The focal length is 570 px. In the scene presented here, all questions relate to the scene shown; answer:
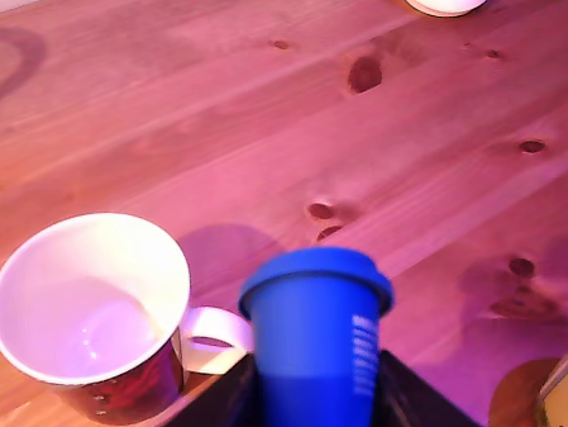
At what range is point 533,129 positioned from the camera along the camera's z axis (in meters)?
0.43

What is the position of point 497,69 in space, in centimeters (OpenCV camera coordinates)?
(17.1, -11.6, 46.8)

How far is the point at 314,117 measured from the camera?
0.43m

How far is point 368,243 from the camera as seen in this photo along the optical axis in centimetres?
36.0

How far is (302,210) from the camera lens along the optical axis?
37.5 centimetres

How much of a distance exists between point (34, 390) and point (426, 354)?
8.26 inches

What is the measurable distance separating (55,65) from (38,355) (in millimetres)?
270

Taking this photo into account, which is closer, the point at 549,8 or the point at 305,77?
the point at 305,77

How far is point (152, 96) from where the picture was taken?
17.17 inches

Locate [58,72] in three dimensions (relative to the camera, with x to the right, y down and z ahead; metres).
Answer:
(-0.172, -0.108, 0.449)

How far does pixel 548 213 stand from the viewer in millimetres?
379

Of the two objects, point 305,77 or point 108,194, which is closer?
point 108,194

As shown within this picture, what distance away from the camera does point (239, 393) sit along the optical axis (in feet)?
0.35

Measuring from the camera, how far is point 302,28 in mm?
492

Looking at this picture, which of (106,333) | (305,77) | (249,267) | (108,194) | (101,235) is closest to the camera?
(101,235)

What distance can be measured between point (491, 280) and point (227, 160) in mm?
190

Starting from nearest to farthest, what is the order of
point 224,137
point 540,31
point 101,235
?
point 101,235, point 224,137, point 540,31

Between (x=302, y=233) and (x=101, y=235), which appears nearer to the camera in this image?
(x=101, y=235)

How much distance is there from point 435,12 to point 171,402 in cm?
39.1

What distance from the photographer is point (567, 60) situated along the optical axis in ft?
1.57

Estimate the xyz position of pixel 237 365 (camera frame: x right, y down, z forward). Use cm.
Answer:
(-1.0, 3.3, 12.2)

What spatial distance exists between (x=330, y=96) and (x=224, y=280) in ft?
0.58

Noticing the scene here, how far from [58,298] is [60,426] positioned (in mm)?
65
